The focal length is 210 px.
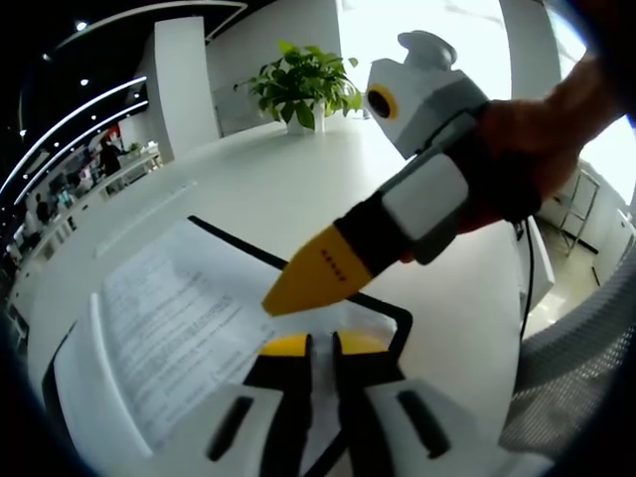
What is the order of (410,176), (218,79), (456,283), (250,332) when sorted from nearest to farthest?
1. (410,176)
2. (250,332)
3. (456,283)
4. (218,79)

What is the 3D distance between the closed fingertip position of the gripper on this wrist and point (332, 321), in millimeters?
14

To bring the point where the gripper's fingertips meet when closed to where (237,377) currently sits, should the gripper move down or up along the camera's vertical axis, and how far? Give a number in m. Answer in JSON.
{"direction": "down", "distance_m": 0.025}

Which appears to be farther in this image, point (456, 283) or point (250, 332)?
point (456, 283)

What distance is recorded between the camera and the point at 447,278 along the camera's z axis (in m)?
0.151

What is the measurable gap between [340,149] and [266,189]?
0.236 meters

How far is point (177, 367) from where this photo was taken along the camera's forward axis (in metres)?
0.097

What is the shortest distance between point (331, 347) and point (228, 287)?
0.098 m

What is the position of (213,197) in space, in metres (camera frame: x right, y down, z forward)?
(-0.185, -0.070, 0.319)

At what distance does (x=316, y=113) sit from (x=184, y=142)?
7.633ft

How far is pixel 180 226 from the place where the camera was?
24.7cm

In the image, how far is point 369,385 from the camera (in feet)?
0.207

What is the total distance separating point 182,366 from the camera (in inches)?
3.90

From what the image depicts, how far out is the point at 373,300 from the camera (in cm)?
14.5

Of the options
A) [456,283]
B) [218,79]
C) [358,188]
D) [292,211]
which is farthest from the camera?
[218,79]

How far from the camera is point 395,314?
13.3 centimetres

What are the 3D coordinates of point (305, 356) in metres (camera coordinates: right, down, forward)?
(-0.007, 0.056, 0.088)

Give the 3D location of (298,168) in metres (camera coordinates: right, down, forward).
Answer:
(-0.043, -0.131, 0.374)

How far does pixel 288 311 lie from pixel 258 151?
55.8cm

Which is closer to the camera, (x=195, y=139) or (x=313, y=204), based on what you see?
(x=313, y=204)

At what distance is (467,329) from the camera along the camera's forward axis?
0.370 feet

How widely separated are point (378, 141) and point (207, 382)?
0.594 m

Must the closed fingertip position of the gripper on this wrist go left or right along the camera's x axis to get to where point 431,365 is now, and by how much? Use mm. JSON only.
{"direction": "right", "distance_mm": 66}

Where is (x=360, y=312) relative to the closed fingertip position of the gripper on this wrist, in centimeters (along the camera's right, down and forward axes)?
(2.2, -0.9, 1.6)

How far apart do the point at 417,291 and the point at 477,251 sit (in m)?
0.091

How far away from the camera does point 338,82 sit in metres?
0.545

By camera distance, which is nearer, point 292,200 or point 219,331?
point 219,331
